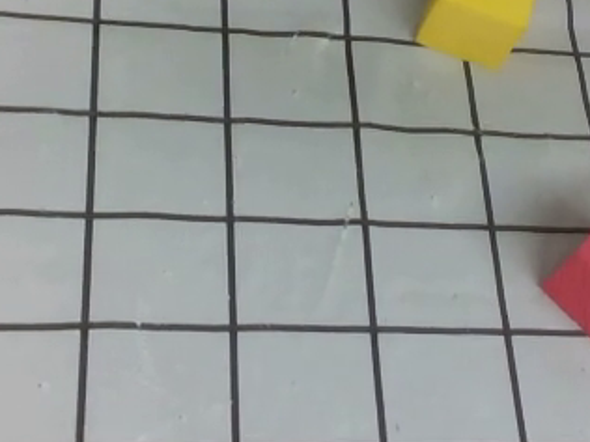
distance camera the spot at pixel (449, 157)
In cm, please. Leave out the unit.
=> 42.3
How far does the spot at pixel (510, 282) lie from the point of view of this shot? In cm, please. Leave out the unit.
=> 40.5
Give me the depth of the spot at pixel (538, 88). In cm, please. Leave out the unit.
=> 44.5
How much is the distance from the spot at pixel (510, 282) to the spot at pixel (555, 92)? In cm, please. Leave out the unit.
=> 8.8
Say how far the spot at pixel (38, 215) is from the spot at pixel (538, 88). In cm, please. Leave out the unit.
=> 20.0
